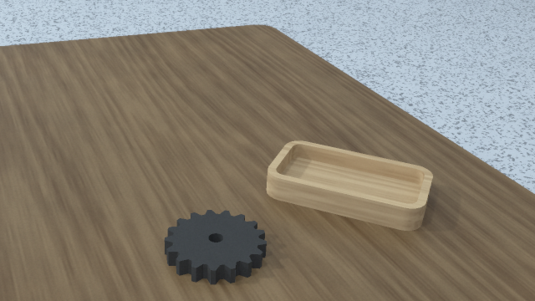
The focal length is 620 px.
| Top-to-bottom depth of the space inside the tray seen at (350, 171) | 0.3 in |
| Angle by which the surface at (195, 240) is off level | 0 deg |
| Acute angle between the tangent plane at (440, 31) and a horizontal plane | 0 deg |
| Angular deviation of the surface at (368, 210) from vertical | 0 deg |
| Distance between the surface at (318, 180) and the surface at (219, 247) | 3.0 in |
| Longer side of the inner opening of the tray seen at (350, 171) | 2.7 in |
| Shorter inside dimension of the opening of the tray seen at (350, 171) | 1.4 in |
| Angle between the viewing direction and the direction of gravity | 62 deg |
